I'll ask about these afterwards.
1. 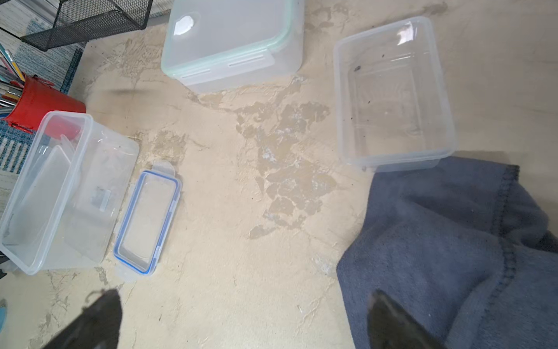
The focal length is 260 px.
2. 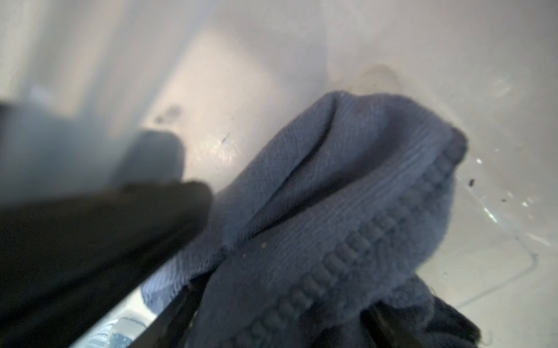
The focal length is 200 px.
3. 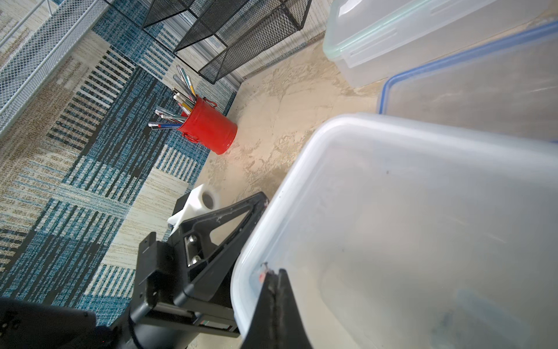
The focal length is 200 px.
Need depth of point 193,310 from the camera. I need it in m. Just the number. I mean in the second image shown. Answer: 0.07
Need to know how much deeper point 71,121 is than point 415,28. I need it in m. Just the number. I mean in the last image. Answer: 0.26
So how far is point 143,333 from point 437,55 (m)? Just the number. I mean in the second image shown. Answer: 0.14
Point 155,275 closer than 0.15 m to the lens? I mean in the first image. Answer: Nope
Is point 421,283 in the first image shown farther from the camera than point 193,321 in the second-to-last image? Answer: Yep
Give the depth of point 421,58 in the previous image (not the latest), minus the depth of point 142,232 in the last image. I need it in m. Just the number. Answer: -0.48
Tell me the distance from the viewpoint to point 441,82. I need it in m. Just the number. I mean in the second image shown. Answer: 0.08
